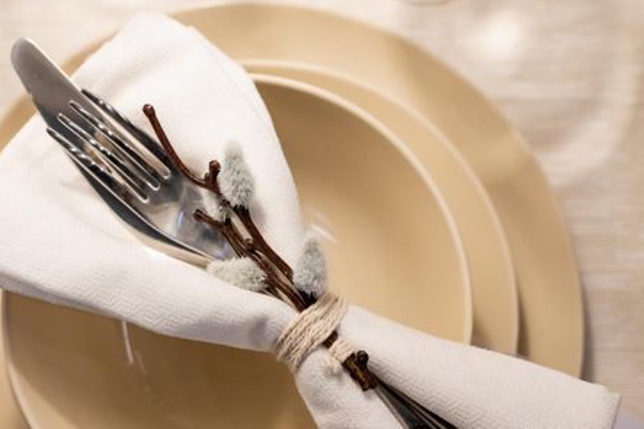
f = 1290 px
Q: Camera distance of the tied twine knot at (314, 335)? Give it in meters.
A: 0.464 m
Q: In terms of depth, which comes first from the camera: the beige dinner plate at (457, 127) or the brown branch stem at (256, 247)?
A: The brown branch stem
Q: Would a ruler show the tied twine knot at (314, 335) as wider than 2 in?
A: No
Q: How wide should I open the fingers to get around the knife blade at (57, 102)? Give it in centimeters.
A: 1.7 cm
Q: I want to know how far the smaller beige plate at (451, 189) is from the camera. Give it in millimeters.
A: 538 mm
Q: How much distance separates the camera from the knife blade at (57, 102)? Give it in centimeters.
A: 49.3 cm
